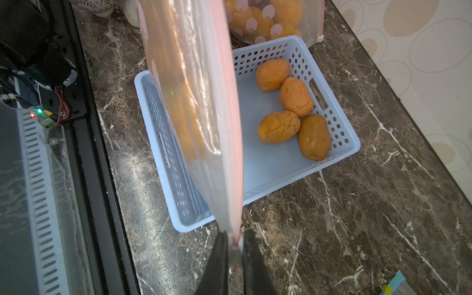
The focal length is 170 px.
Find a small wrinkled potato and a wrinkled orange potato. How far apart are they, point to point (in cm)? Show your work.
Small wrinkled potato: pixel (279, 126), depth ~ 32.0 cm
Wrinkled orange potato: pixel (295, 99), depth ~ 34.0 cm
Offset across the image ~ 6.6 cm
Depth offset = 34.0 - 32.0 = 2.0 cm
Distance = sqrt(offset across the image**2 + depth offset**2) = sqrt(6.6**2 + 2.0**2) = 6.9 cm
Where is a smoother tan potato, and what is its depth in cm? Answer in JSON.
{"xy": [313, 136], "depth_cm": 32.2}
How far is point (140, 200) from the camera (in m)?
0.303
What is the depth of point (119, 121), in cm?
33.8
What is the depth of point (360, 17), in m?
0.499
